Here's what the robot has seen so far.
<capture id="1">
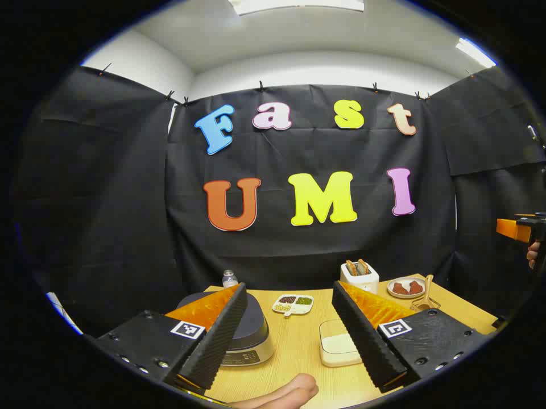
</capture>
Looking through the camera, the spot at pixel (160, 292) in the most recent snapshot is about 74.7 centimetres away.
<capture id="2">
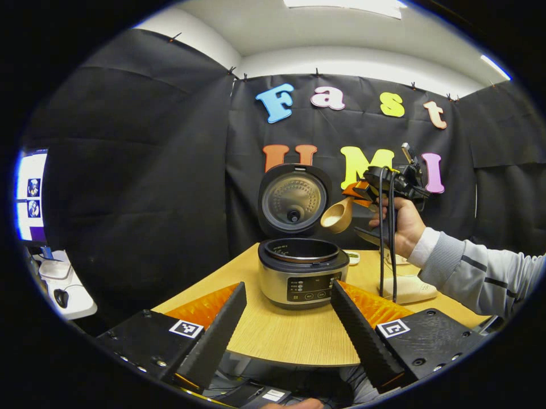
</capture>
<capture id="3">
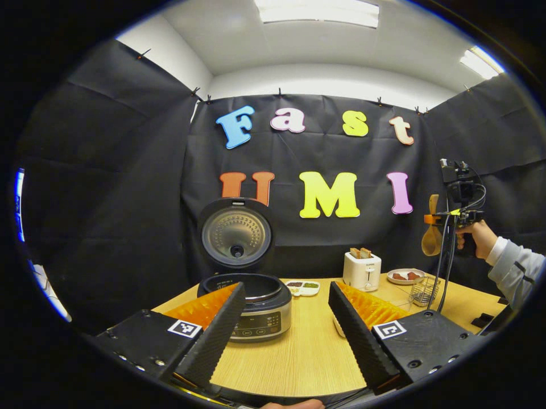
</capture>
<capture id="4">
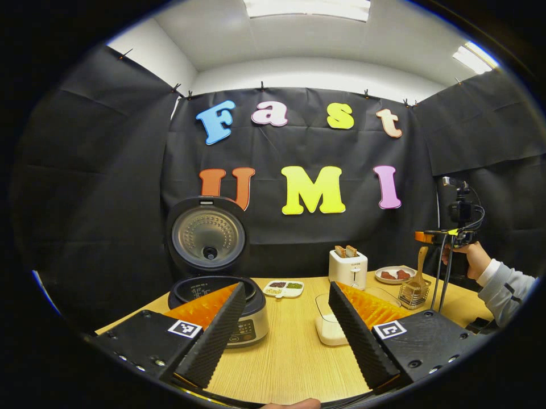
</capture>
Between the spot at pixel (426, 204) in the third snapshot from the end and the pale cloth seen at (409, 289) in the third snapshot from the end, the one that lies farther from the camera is the spot at pixel (426, 204) in the third snapshot from the end.
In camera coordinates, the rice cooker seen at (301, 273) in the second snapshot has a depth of 34.1 centimetres.
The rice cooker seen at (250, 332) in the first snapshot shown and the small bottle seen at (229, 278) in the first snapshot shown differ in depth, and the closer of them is the rice cooker.
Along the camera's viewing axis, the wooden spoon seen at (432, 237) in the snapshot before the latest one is 36.7 centimetres out.
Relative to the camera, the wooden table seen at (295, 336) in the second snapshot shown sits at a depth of 26.8 centimetres.
